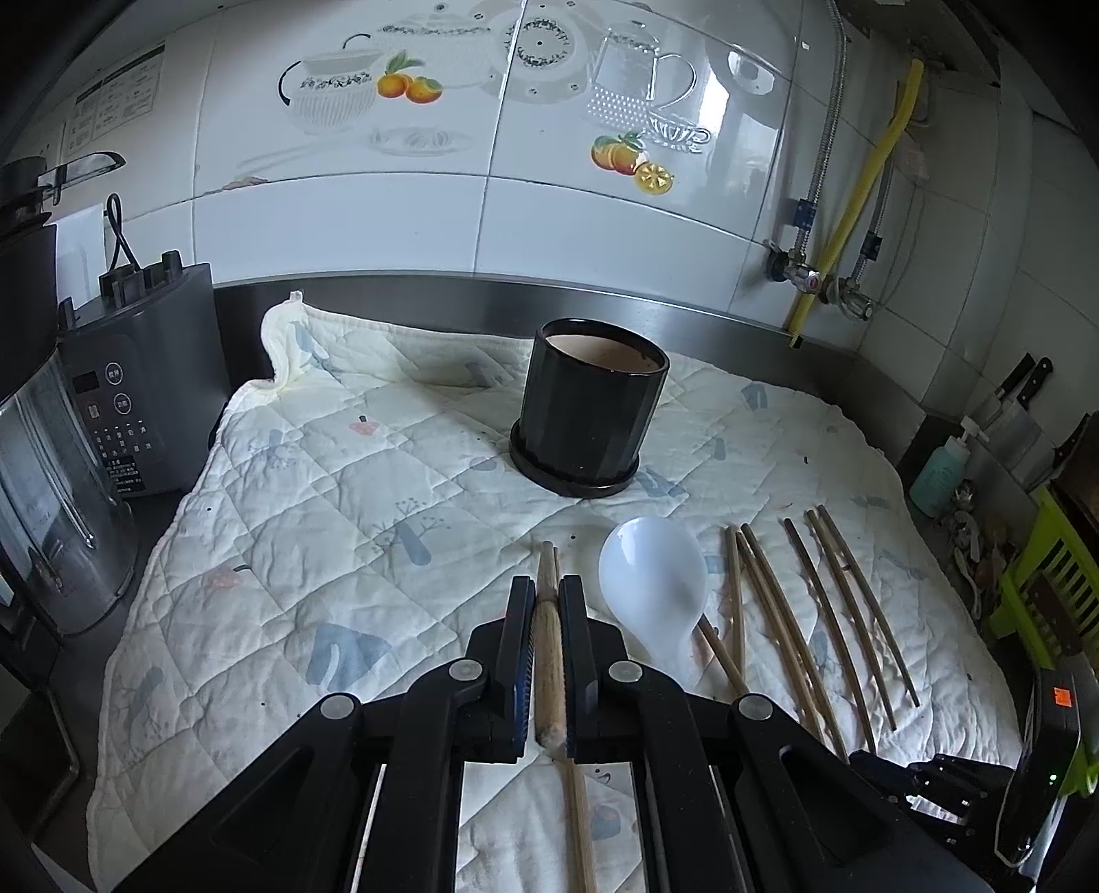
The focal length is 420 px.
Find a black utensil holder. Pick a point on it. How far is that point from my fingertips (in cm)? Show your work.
Where the fingertips would meet: pixel (549, 588), depth ≈ 13.1 cm
Black utensil holder: pixel (591, 411), depth ≈ 29.4 cm
Ahead = object depth − fingertip depth = 29.4 − 13.1 = 16.3 cm
Right of the fingertips ≈ 2.9 cm
Down from the fingertips ≈ -8.1 cm
Distance = √(ahead² + right² + down²) = √(16.3² + 2.9² + (-8.1)²) = 18.4 cm
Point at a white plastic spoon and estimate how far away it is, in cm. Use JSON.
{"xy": [652, 584], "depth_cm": 26.9}
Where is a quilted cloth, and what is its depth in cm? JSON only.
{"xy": [288, 521], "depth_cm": 25.3}
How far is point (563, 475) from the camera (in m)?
0.331
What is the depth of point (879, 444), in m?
0.550
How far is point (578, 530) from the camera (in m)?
0.304
